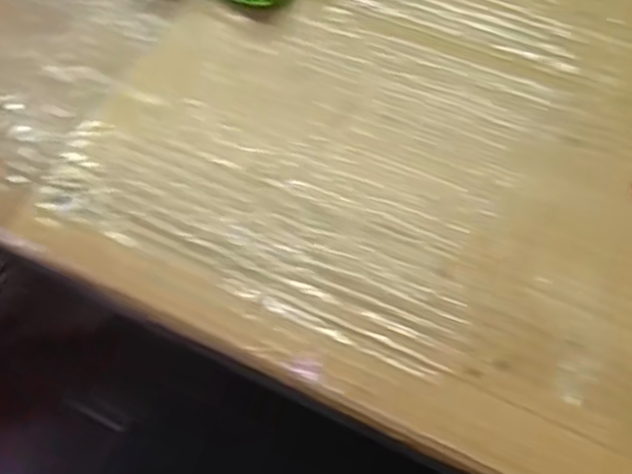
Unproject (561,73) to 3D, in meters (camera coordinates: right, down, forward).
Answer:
(0.117, -0.078, 0.345)

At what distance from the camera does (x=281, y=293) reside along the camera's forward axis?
0.307 m

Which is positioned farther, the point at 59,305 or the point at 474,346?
the point at 59,305

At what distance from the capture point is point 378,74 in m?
0.357

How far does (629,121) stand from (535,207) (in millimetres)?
64

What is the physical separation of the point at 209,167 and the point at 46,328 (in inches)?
33.85

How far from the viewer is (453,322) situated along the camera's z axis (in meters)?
0.294

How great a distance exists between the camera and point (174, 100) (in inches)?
14.21

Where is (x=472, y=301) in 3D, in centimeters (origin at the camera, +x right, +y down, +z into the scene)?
(6.3, 2.6, 29.7)

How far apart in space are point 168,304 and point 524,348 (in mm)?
144

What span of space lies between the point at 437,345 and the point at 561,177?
9.5 centimetres

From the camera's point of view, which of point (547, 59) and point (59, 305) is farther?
point (59, 305)

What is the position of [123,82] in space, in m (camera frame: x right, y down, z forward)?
(-0.095, -0.077, 0.368)

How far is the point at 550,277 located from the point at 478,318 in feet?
0.119

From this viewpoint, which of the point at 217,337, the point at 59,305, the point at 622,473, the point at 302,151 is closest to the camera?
the point at 622,473

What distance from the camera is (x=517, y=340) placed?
290 millimetres

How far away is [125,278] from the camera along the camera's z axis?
0.316m

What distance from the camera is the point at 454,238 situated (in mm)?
310

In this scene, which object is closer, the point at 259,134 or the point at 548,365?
the point at 548,365

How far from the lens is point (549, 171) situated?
1.054ft

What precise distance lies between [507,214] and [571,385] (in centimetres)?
7.5

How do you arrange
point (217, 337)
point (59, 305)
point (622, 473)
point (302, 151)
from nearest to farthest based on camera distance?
1. point (622, 473)
2. point (217, 337)
3. point (302, 151)
4. point (59, 305)

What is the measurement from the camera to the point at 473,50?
35.8cm
